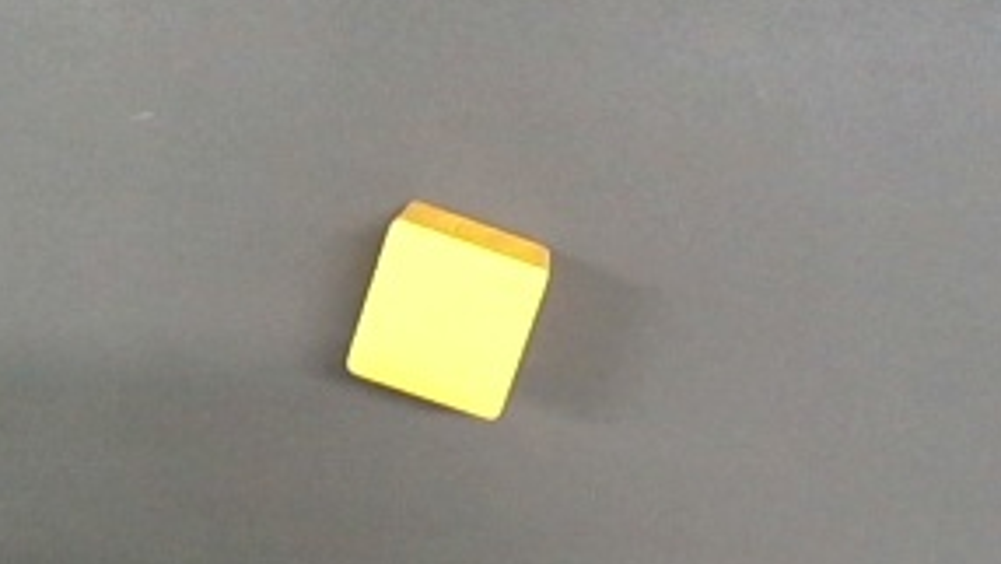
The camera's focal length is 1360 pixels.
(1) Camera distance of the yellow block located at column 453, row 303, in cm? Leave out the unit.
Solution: 41.2
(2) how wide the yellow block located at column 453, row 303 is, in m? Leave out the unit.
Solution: 0.050
